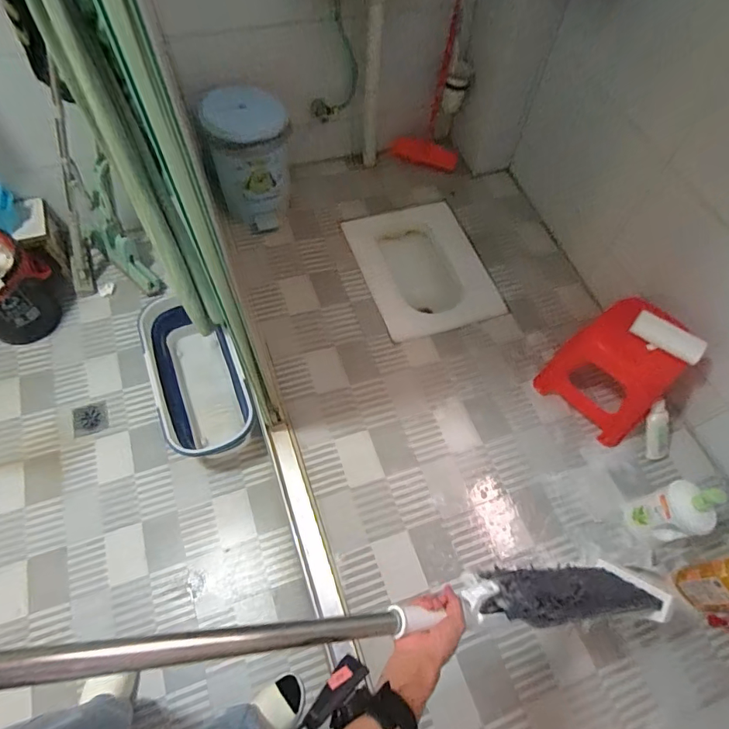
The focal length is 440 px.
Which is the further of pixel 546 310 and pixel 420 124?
pixel 420 124

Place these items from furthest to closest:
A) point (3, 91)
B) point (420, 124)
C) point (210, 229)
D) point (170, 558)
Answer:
point (420, 124), point (3, 91), point (170, 558), point (210, 229)

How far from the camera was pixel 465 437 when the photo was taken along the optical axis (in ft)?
4.118

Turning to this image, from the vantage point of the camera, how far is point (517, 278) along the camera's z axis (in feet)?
5.331

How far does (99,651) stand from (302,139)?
5.820 feet

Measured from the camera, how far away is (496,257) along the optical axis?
65.22 inches

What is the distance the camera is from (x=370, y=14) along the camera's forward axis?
1494 mm

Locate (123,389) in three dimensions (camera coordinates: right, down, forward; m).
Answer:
(-0.762, 0.088, 1.438)

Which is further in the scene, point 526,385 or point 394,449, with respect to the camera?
point 526,385

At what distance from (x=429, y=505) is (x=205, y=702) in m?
0.725

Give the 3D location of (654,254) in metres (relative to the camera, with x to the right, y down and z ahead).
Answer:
(0.942, -0.348, 1.450)

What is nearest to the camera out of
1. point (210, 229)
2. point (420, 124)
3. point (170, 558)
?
point (210, 229)

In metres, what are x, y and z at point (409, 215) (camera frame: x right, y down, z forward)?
(0.175, -0.546, 1.731)

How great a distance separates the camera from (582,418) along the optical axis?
1302mm

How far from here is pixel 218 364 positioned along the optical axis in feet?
4.857

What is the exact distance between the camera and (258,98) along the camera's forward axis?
1.444 m

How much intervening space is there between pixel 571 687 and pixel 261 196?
64.95 inches

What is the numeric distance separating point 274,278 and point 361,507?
2.609 feet

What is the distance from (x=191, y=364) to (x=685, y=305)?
160.6 centimetres

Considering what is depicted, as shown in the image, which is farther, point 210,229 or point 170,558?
point 170,558

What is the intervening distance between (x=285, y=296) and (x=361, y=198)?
0.612 m

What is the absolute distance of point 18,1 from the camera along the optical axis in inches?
45.23

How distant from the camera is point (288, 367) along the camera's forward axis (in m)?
1.325
